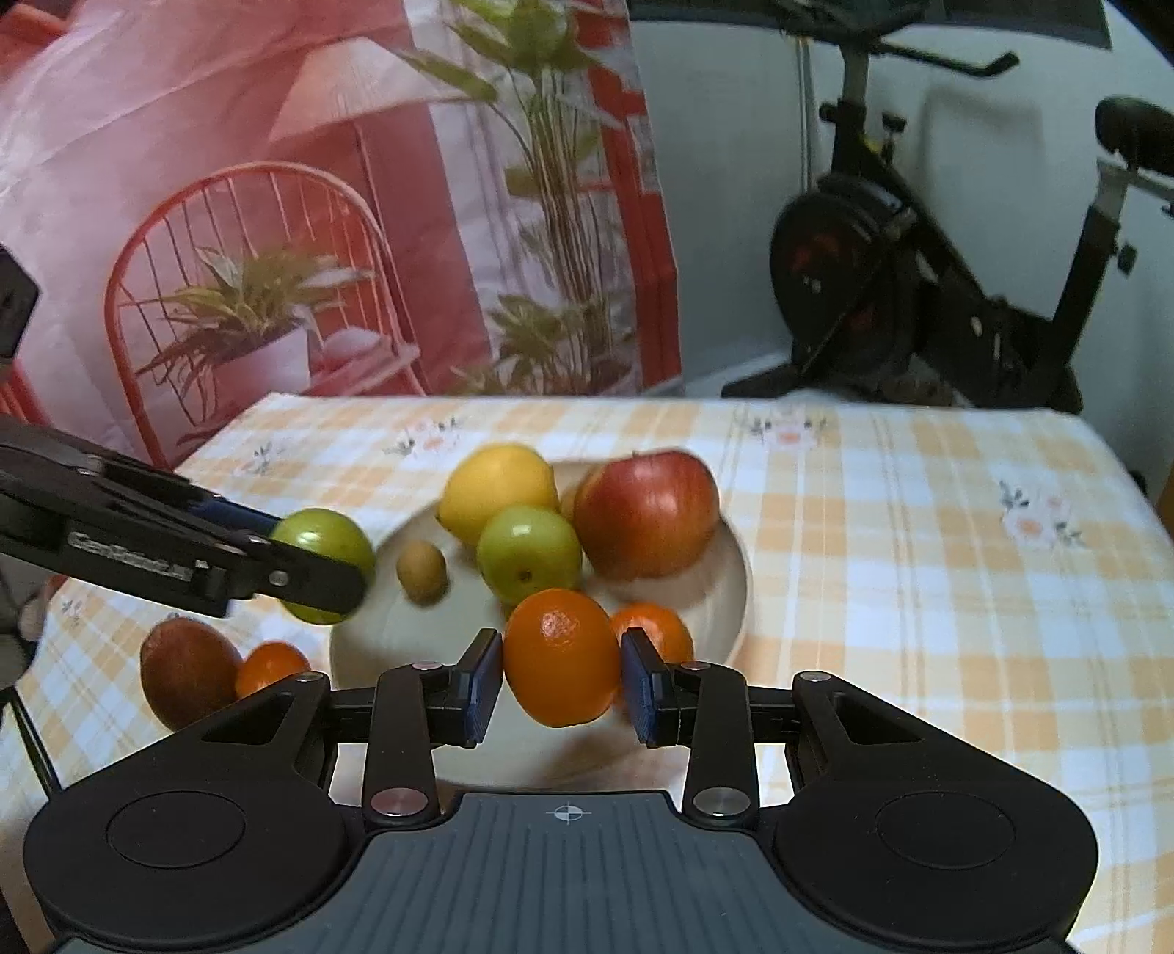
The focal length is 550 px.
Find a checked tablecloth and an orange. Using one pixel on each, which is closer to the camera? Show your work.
Checked tablecloth: at (917, 557), depth ≈ 23.5 cm
Orange: at (562, 654), depth ≈ 13.8 cm
Comparison: 13.8 < 23.5
Closer: orange
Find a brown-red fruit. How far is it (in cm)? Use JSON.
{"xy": [188, 679], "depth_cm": 20.7}
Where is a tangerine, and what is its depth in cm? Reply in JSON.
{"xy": [269, 665], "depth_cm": 22.8}
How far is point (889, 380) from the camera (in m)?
1.08
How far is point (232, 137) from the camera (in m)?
0.47
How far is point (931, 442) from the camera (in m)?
0.30
